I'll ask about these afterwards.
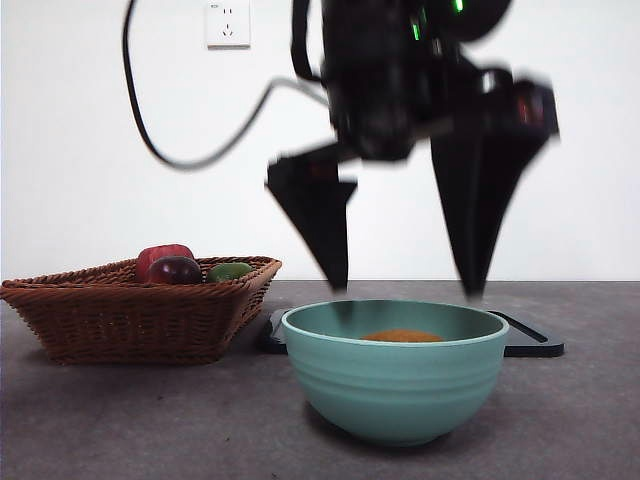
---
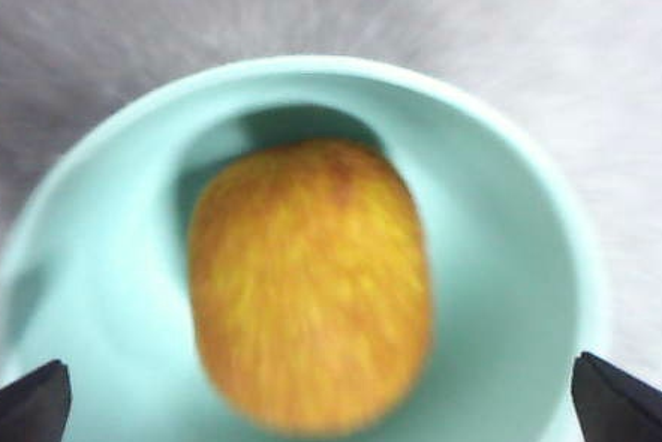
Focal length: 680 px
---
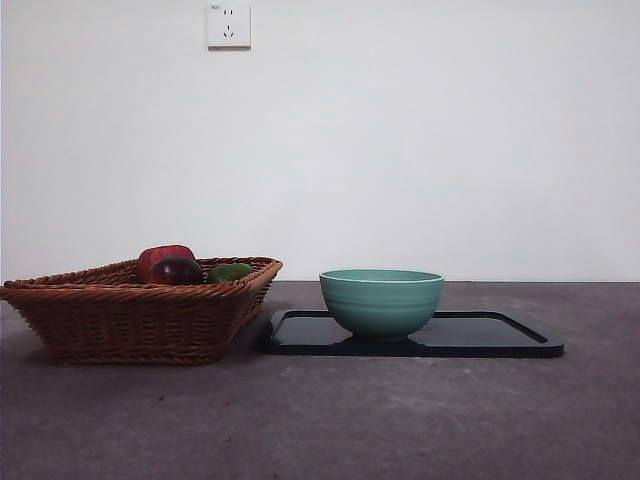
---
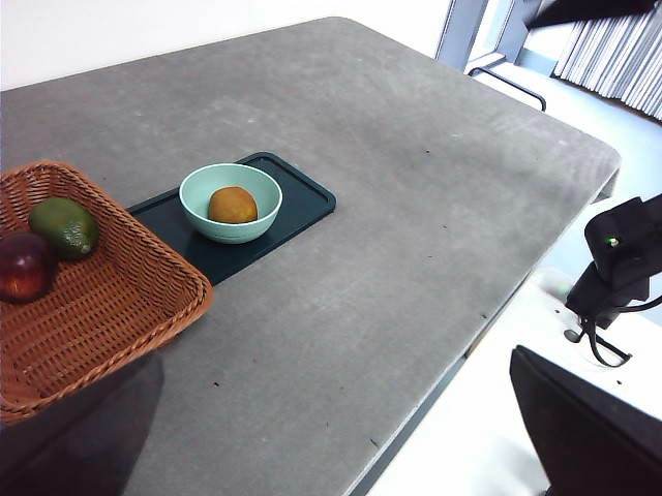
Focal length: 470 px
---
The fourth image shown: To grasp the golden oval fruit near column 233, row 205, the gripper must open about 56 millimeters.
